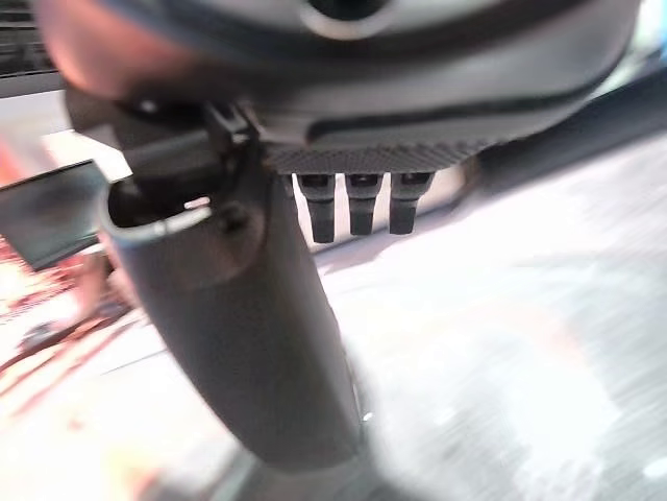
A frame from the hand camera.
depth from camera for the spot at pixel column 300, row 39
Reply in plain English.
Close to 4.1 cm.
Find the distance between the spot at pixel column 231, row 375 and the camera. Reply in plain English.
I'd say 6.0 cm.
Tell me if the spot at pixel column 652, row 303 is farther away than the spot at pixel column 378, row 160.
Yes.
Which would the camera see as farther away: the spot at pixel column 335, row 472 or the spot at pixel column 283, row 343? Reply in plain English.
It would be the spot at pixel column 335, row 472.
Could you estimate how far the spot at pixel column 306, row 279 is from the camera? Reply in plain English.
That's 6.4 cm.
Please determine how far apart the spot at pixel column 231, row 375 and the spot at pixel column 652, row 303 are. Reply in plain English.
Best guess: 19.3 cm.
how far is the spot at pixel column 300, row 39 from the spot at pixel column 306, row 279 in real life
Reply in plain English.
Estimated: 4.0 cm.
